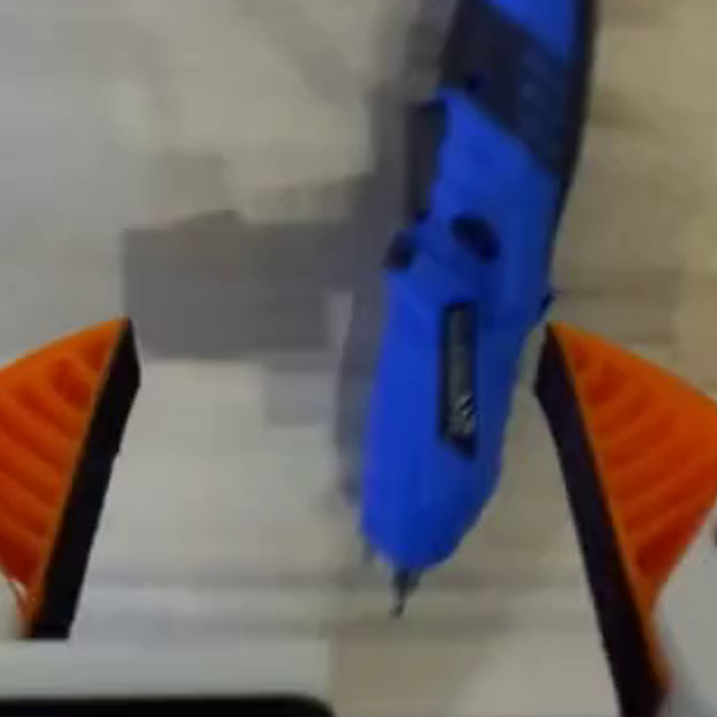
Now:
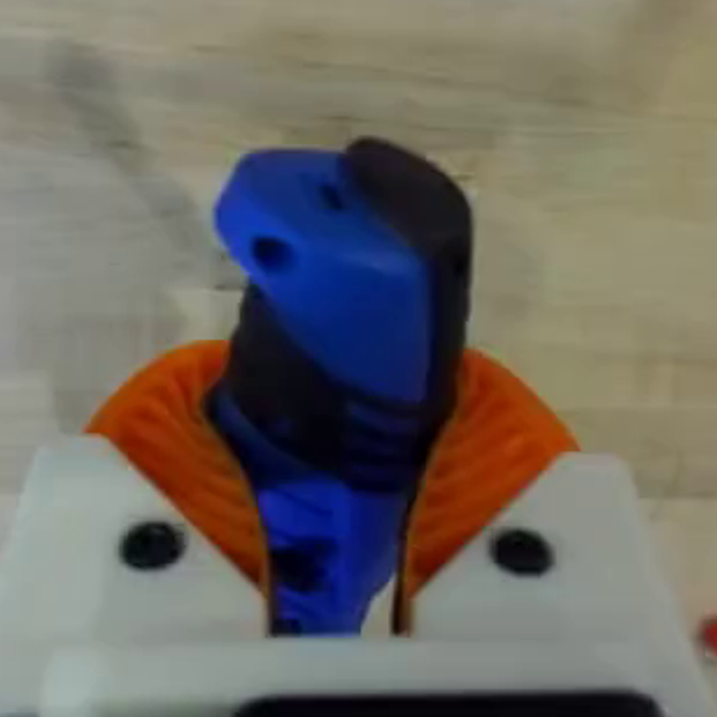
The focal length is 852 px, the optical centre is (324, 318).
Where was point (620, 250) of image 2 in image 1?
out of view
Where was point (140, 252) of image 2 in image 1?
[297, 62]
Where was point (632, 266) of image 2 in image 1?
out of view
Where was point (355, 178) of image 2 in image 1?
moved
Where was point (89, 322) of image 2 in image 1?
[231, 155]
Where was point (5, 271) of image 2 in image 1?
[127, 85]
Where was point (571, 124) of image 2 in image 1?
out of view
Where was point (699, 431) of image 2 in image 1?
out of view
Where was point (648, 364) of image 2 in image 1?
out of view
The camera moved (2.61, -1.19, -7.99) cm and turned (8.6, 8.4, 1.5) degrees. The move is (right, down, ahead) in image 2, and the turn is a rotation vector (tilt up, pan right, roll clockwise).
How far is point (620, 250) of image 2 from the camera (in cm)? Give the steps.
Match in image 1: out of view, so can't triangulate
Depth by eye ≈ 40.1 cm
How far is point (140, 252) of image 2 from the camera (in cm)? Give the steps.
Match in image 1: (297, 62)
Lens distortion: small
Corrected for the turn = (297, 62) rotated by (-8.6, -8.4, -1.5) degrees = (168, 196)
Disparity in y = 196 - 252 = -56 px
Pixels from centre = 196 - 318 = -122 px
Depth = (focal length · move down - pixels from centre · move ahead) / disparity = (852 · (-1.19) - (-122) · (-7.99)) / (-56) = (-1013.88 - 974.78) / (-56) = -1988.66 / (-56) = 35.5 cm
